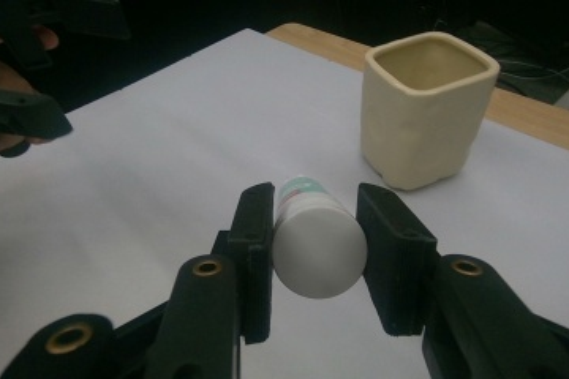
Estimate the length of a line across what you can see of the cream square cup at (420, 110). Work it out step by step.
Actual size ≈ 9.7 cm
Opposite edges: (363, 90), (475, 131)
Size in pixels = √((475 - 363)² + (131 - 90)²) = 119 px
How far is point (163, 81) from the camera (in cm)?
52.1
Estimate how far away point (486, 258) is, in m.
0.265
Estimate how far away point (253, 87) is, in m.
0.479
